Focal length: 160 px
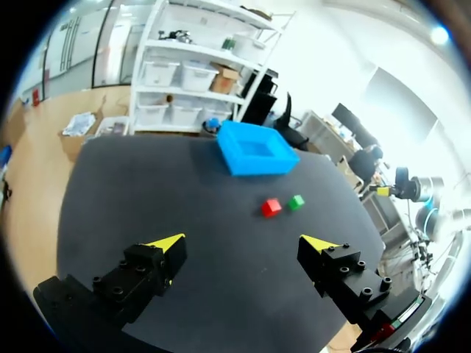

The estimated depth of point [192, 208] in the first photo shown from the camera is 29.6cm.
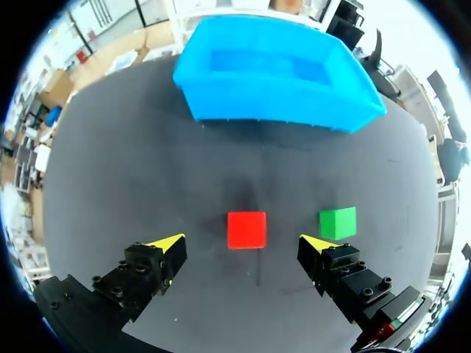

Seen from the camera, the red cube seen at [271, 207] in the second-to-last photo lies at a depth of 34.9cm.
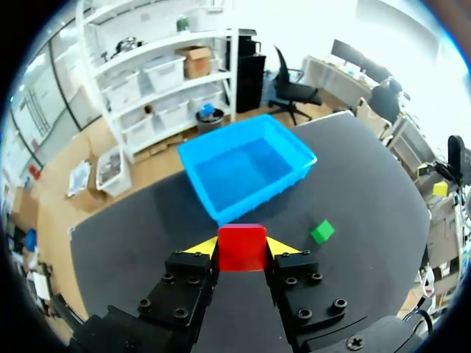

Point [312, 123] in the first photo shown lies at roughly 289.4cm from the camera.
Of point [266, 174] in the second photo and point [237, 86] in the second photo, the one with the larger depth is point [266, 174] in the second photo.
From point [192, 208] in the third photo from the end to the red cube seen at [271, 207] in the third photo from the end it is 17.3cm.
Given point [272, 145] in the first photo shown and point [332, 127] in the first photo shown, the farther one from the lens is point [332, 127] in the first photo shown.
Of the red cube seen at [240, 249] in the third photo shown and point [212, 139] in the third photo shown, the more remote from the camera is point [212, 139] in the third photo shown.
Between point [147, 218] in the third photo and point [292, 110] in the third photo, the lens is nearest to point [147, 218] in the third photo.
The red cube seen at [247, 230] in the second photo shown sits 11.5cm from the camera.
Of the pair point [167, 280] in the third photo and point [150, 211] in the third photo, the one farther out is point [150, 211] in the third photo.
